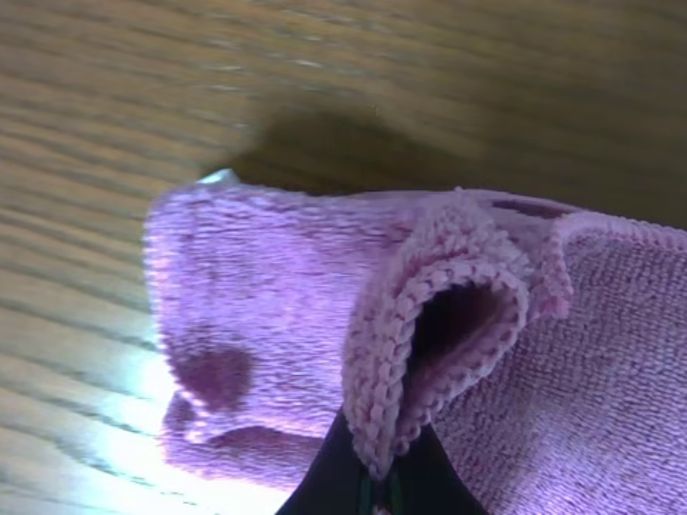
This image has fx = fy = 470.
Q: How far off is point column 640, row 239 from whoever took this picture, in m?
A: 0.11
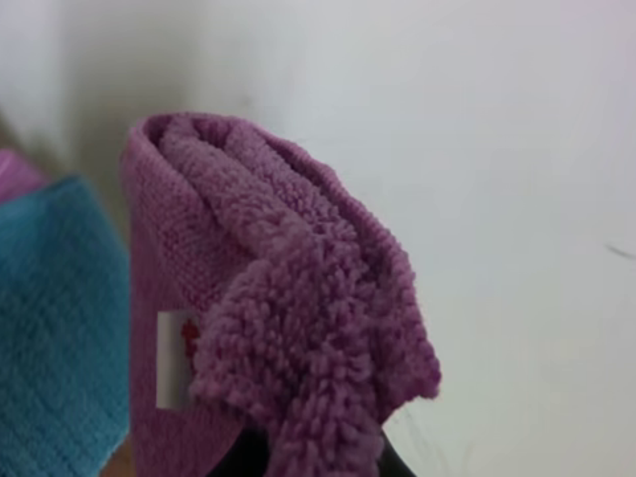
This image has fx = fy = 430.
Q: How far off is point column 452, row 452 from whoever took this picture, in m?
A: 0.36
